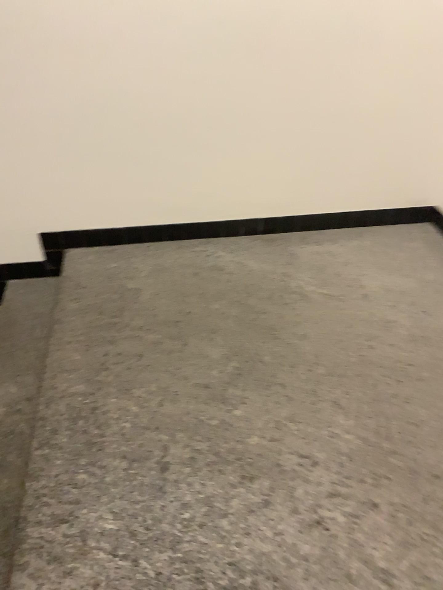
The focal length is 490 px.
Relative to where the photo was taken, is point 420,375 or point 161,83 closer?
point 420,375

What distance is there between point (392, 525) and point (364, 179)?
1.67 meters

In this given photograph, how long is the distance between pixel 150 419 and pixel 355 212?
1.60 m

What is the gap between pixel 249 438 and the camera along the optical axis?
1.54 metres

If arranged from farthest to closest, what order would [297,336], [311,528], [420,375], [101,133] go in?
1. [101,133]
2. [297,336]
3. [420,375]
4. [311,528]

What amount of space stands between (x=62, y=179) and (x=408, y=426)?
1.72m

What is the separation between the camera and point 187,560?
1252 mm

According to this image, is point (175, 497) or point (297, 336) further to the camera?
point (297, 336)

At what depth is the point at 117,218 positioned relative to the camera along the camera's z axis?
2369 mm

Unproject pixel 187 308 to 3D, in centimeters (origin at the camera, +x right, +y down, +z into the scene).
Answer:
(-14, 8, 204)

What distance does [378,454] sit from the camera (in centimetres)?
151

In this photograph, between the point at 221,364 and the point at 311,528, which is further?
the point at 221,364

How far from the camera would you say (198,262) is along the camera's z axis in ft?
7.56

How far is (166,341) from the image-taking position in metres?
1.88

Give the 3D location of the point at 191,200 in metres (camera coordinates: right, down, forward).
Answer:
(-0.14, -0.43, 2.38)

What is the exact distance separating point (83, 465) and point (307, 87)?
1739 millimetres

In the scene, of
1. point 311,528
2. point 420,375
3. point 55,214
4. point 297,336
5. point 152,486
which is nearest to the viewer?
point 311,528

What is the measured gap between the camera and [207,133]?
7.18 ft

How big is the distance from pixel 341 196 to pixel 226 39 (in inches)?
38.0

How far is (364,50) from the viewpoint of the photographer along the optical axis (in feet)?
6.84

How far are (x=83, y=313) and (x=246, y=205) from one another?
0.98 m

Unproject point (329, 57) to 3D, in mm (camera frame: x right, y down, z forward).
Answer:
(462, -976, 2076)

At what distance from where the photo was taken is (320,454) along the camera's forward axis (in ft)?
4.93
